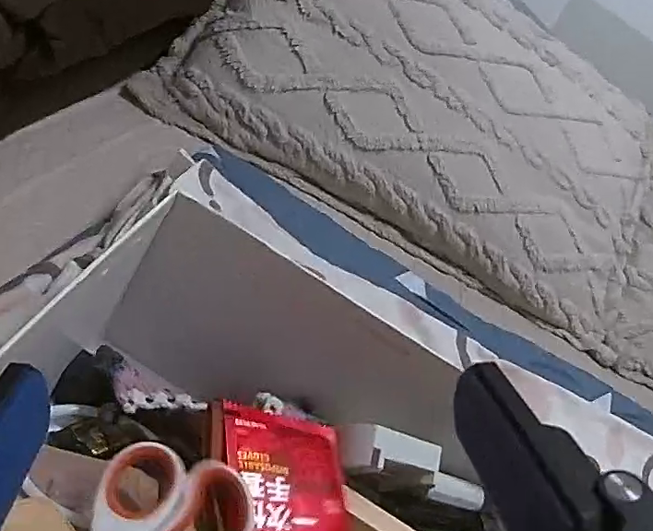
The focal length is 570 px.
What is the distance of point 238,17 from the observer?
58.5cm

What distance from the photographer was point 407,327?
47.7cm

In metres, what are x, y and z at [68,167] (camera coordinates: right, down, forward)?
(-0.211, -0.079, 0.428)

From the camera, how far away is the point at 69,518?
0.186m

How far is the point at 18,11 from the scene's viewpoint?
30.1 centimetres

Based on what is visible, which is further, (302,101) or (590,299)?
(590,299)

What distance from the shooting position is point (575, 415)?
48.9cm

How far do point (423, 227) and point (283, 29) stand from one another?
27.1cm

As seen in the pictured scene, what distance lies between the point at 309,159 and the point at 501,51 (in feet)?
0.956

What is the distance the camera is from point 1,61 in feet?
1.061

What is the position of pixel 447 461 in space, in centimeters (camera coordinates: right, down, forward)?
(7.2, 11.2, 30.9)

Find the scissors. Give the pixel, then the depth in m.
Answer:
[165,516], 0.189 m

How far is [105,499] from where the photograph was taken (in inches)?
7.38

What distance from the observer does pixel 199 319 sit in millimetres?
289

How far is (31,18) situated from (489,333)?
0.488 metres

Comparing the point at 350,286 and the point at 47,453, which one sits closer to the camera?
the point at 47,453

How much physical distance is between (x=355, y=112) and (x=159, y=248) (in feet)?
1.275

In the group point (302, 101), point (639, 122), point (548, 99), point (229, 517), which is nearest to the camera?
point (229, 517)
